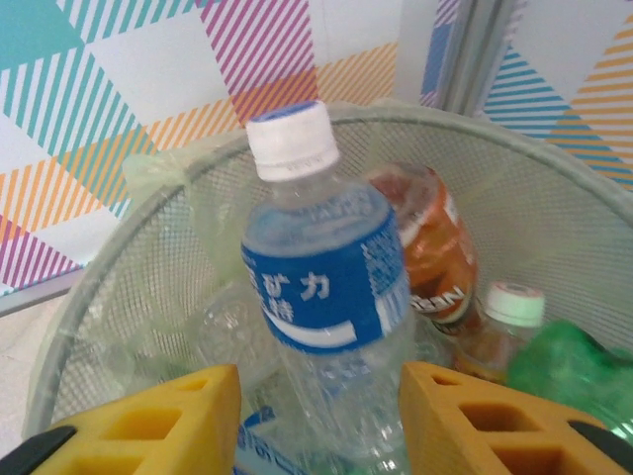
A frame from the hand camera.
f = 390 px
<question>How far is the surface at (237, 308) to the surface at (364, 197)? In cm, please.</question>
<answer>12.4 cm</answer>
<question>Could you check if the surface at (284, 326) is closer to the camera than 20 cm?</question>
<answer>yep</answer>
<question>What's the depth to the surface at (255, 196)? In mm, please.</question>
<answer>218 mm</answer>
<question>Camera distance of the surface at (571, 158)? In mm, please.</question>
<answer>171 mm</answer>
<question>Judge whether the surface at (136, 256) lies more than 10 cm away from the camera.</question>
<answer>yep</answer>
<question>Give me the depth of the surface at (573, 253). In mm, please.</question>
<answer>187 mm</answer>
